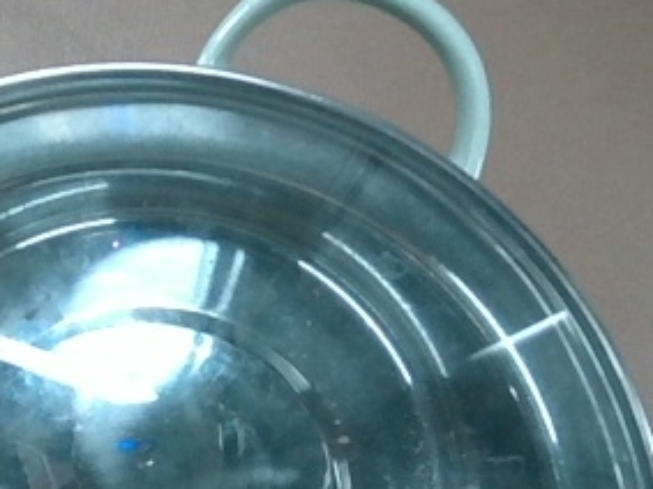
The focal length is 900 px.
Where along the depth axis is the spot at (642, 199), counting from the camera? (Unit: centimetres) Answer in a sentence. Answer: The scene depth at the spot at (642, 199) is 37 cm.
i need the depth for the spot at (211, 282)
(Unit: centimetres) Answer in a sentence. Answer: The spot at (211, 282) appears at a camera distance of 20 cm.
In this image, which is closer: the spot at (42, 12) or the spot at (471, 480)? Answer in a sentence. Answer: For the spot at (42, 12) versus the spot at (471, 480), closer to the camera is the spot at (471, 480).
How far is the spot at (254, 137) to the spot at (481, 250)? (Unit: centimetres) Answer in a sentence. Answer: The distance of the spot at (254, 137) from the spot at (481, 250) is about 5 cm.
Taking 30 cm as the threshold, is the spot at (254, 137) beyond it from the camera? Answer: no
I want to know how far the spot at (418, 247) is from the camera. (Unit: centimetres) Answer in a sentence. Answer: Measured from the camera, the spot at (418, 247) is 20 cm away.
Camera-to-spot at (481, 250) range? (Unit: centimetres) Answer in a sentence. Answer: The spot at (481, 250) has a depth from the camera of 20 cm.
